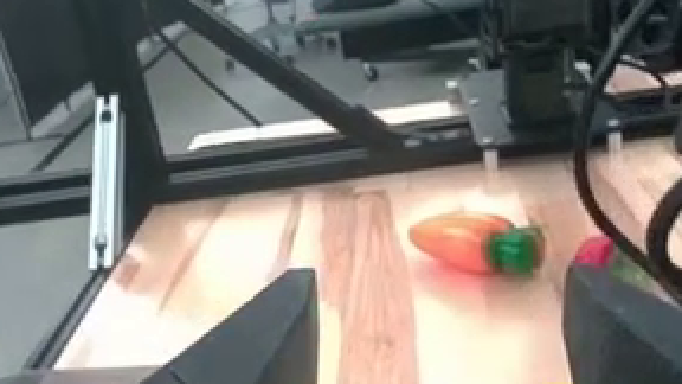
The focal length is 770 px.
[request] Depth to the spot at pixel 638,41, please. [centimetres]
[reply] 33.3cm
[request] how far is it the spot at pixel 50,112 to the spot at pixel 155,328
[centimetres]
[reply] 354.2cm
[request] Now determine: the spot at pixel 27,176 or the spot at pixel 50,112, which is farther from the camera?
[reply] The spot at pixel 50,112
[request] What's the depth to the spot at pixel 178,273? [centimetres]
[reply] 58.4cm
